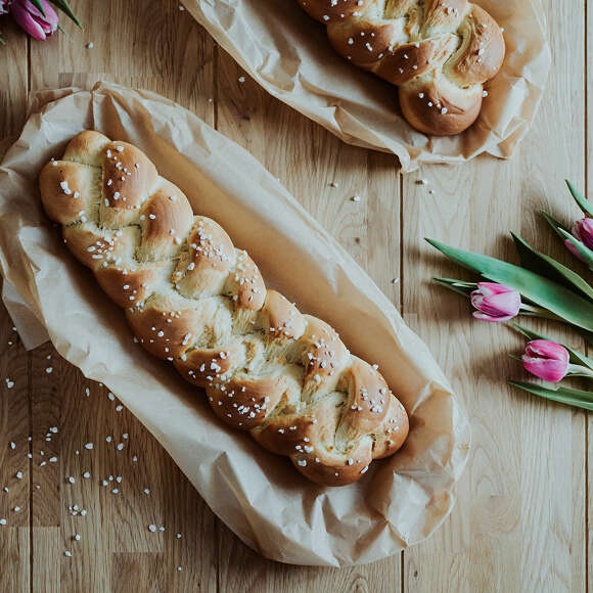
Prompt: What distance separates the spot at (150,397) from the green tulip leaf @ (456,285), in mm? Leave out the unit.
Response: 294

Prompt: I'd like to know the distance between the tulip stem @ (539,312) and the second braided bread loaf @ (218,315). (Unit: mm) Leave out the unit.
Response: 299

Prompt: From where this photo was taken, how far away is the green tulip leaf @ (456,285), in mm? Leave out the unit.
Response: 981

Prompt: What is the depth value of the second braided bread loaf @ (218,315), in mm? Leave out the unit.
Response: 912

